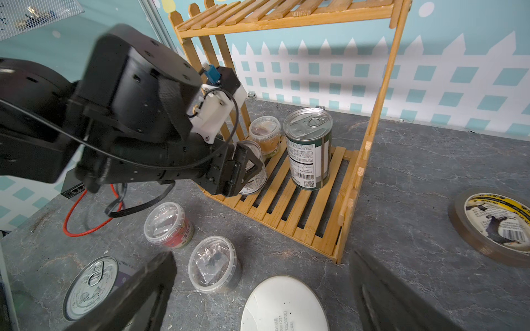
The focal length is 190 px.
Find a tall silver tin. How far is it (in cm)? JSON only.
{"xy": [307, 149], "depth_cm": 28.7}
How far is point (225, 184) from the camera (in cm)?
25.9
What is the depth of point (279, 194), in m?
0.38
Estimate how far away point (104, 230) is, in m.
0.43
